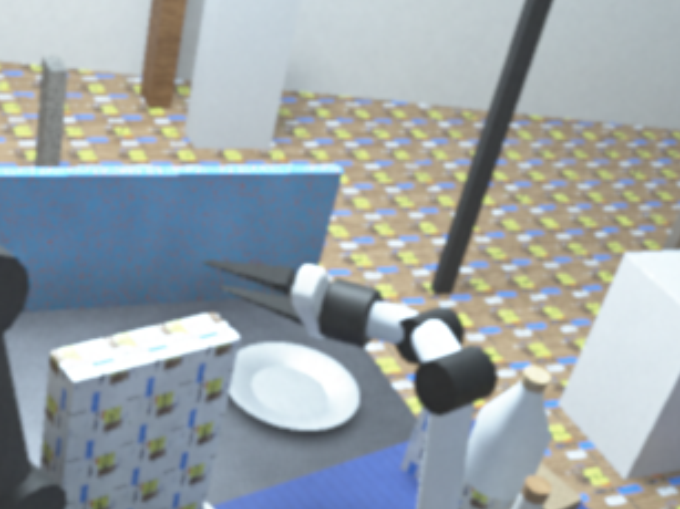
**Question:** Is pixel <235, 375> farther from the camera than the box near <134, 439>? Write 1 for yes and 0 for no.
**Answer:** 1

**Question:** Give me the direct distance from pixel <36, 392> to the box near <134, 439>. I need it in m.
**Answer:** Approximately 0.38 metres

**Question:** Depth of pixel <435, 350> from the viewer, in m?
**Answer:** Approximately 1.14 metres

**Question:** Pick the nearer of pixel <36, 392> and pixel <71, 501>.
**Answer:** Pixel <71, 501>

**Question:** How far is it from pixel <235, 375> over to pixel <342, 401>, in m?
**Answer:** Approximately 0.16 metres

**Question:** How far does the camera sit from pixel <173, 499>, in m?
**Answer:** Approximately 1.27 metres

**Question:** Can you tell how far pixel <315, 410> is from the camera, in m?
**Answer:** Approximately 1.60 metres

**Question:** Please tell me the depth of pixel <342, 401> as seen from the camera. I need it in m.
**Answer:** Approximately 1.62 metres

